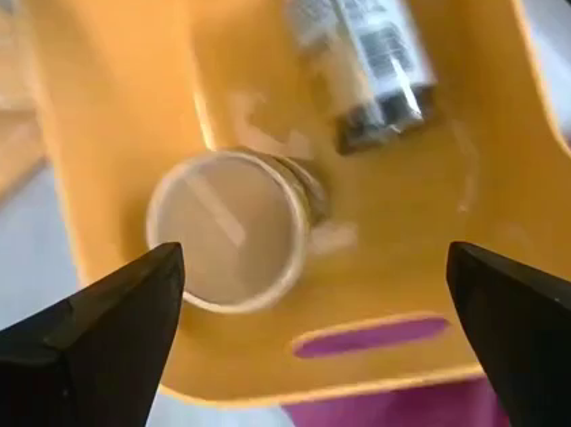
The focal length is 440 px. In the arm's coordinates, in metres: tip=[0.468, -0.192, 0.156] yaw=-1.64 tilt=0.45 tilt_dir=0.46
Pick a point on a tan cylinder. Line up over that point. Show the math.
Tan cylinder: at (232, 247)
Where the gripper would land: (355, 224)
Error right in the picture ≈ -0.036 m
Error up in the picture ≈ -0.002 m
Picture right, in the arm's axes = (cos(yaw), sin(yaw)) = (cos(-1.64), sin(-1.64)) = (-0.069, -0.998)
Picture up, in the arm's axes = (-sin(yaw), cos(yaw)) = (0.998, -0.069)
Move = error right * picture right + error up * picture up = -0.036 * (-0.069, -0.998) + (-0.002) * (0.998, -0.069) = (0.000, 0.036) m
Goal = tip + move = (0.468, -0.192) + (0.000, 0.036) = (0.468, -0.156) m
Length of the move = sqrt(0.000^2 + 0.036^2) = 0.036 m
Lined up to begin with (within 0.02 m)? 0.036 >= 0.02, so no
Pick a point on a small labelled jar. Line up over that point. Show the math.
Small labelled jar: at (361, 33)
Where the gripper would land: (355, 224)
Error right in the picture ≈ 0.007 m
Error up in the picture ≈ 0.087 m
Picture right, in the arm's axes = (cos(yaw), sin(yaw)) = (cos(-1.64), sin(-1.64)) = (-0.069, -0.998)
Picture up, in the arm's axes = (-sin(yaw), cos(yaw)) = (0.998, -0.069)
Move = error right * picture right + error up * picture up = 0.007 * (-0.069, -0.998) + 0.087 * (0.998, -0.069) = (0.086, -0.013) m
Goal = tip + move = (0.468, -0.192) + (0.086, -0.013) = (0.554, -0.205) m
Length of the move = sqrt(0.086^2 + (-0.013)^2) = 0.087 m
Lined up to begin with (within 0.02 m)? 0.087 >= 0.02, so no
